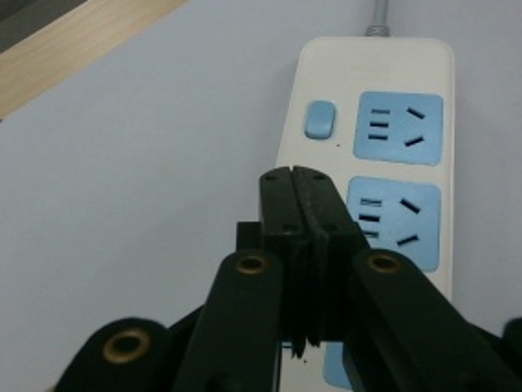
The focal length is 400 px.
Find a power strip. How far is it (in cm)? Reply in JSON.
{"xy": [369, 127], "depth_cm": 16.9}
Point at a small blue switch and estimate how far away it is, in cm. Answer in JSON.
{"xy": [321, 114], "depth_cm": 17.5}
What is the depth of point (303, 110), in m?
0.180
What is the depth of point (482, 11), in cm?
22.7
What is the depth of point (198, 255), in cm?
19.0
